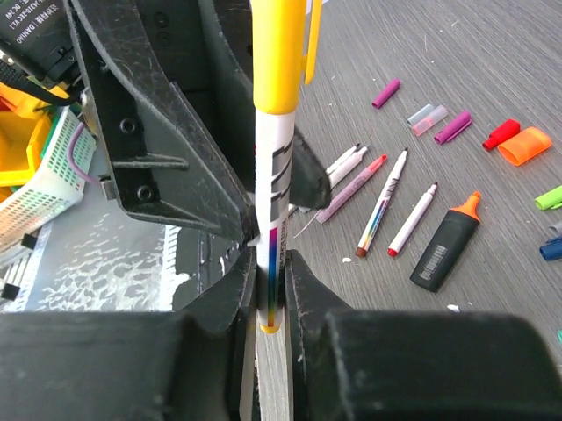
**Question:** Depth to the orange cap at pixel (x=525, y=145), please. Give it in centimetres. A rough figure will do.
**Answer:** approx. 30 cm

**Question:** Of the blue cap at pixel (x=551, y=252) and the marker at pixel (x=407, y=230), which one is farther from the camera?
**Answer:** the marker

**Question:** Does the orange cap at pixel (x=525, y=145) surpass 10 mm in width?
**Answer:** yes

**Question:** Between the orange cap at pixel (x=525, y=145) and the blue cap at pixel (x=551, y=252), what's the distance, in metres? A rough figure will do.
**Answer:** approx. 0.10 m

